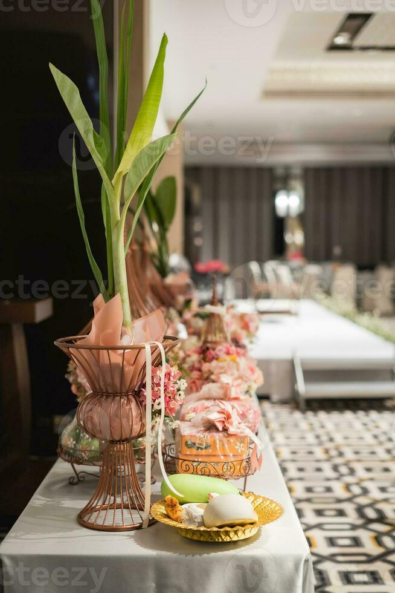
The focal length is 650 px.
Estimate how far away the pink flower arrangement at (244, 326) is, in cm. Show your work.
Opposite edges: (227, 306), (246, 347)
Actual span ≈ 16.5 cm
Span in pixels = √((246 - 227)² + (347 - 306)²) = 45 px
Distance from the camera = focal length × actual span / span in pixels = 650 × 16.5 / 45 = 238.3 cm
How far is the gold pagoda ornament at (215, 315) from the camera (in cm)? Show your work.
Opposite edges: (214, 279), (227, 342)
Actual span ≈ 20.9 cm
Span in pixels = √((227 - 214)² + (342 - 279)²) = 64 px
Distance from the camera = focal length × actual span / span in pixels = 650 × 20.9 / 64 = 212.3 cm
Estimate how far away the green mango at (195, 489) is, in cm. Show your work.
Opposite edges: (160, 489), (237, 489)
Actual span ≈ 16.6 cm
Span in pixels = 237 - 160 = 77 px
Distance from the camera = focal length × actual span / span in pixels = 650 × 16.6 / 77 = 140.1 cm
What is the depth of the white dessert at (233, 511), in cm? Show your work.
Opposite edges: (202, 519), (257, 515)
Actual span ≈ 10.5 cm
Span in pixels = √((257 - 202)² + (519 - 515)²) = 55 px
Distance from the camera = focal length × actual span / span in pixels = 650 × 10.5 / 55 = 124.1 cm
